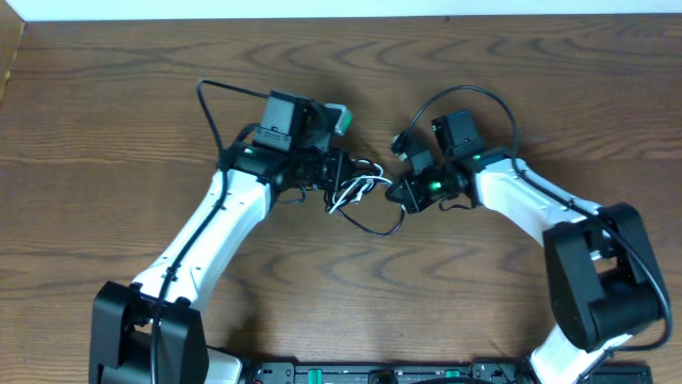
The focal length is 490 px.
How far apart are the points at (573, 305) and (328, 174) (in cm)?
37.2
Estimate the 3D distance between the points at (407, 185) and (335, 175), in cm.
14.5
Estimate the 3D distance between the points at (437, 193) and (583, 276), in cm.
34.4
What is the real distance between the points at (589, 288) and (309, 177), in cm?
37.9
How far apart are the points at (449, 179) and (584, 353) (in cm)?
32.1
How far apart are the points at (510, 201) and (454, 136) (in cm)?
17.0
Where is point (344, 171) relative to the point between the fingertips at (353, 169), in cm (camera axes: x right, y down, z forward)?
-1.4, 0.4, -1.2
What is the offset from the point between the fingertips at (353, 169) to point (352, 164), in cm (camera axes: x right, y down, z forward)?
-0.2, -0.6, -2.1
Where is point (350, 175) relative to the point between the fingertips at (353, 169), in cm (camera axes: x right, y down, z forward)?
-0.6, 1.1, -1.9
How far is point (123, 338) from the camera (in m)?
0.463
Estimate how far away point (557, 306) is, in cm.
50.4
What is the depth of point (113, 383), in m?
0.446
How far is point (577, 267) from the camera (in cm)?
46.4
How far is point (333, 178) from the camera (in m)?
0.712
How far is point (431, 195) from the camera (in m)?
0.802
